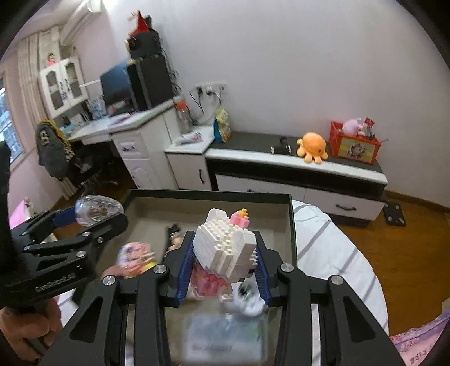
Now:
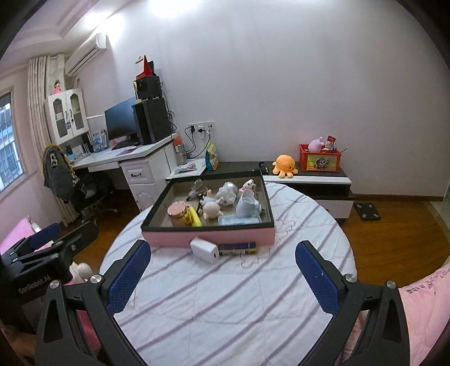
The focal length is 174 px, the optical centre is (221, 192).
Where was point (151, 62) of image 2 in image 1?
[148, 17]
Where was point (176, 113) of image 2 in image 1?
[180, 72]
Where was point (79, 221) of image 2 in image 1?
[79, 193]
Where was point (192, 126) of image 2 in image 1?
[199, 88]
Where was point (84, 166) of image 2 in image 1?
[78, 139]
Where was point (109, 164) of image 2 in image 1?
[101, 137]
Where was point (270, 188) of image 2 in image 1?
[302, 224]
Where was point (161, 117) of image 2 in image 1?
[160, 79]
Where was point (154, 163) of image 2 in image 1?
[149, 134]
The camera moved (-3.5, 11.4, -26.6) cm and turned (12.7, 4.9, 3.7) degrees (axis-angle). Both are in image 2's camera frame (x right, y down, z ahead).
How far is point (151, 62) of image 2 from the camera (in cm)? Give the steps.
Same point in image 1: (148, 17)
Lens distortion: too large to triangulate
Depth ≈ 110.9 cm
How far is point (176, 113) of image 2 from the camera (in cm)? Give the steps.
Same point in image 1: (180, 72)
Lens distortion: too large to triangulate
Depth ≈ 147.3 cm
